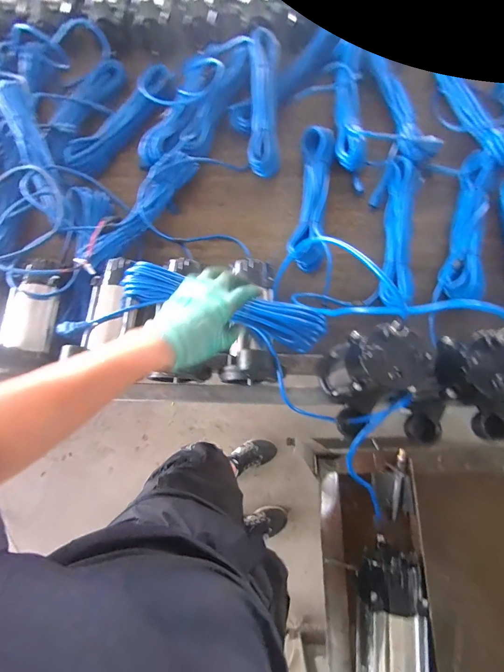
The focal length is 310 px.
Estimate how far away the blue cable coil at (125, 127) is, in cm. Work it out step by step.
Edge pixels: (170, 72), (74, 170)
Physical size ≈ 33.5 cm
Size in the image = √((170 - 74)² + (170 - 72)²) = 137 px
Depth = focal length × physical size / size in the image = 310 × 33.5 / 137 = 75.8 cm
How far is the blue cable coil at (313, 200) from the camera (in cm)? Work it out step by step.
Edge pixels: (316, 125), (304, 272)
Physical size ≈ 33.2 cm
Size in the image = √((316 - 304)² + (272 - 125)²) = 147 px
Depth = focal length × physical size / size in the image = 310 × 33.2 / 147 = 70.0 cm
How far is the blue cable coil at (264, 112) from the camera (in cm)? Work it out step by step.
Edge pixels: (264, 28), (263, 177)
Physical size ≈ 35.1 cm
Size in the image = √((264 - 263)² + (177 - 28)²) = 149 px
Depth = focal length × physical size / size in the image = 310 × 35.1 / 149 = 73.0 cm
